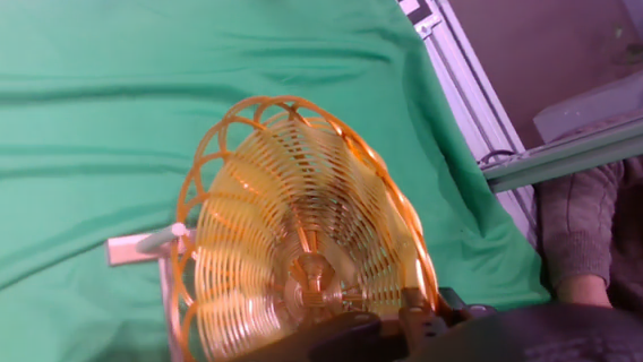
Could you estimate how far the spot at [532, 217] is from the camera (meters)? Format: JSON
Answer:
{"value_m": 0.693}
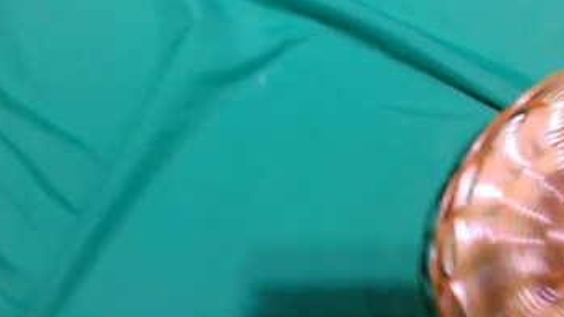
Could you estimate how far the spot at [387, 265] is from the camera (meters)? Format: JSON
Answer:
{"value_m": 0.425}
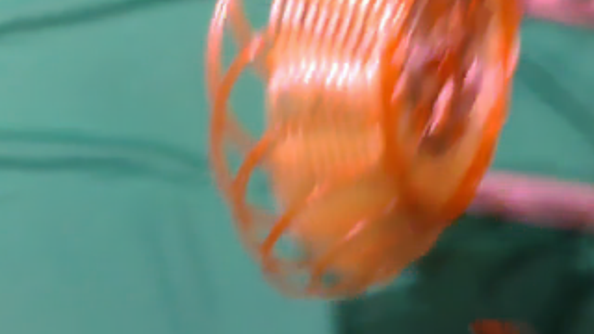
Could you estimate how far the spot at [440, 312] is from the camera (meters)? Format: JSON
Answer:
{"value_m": 0.461}
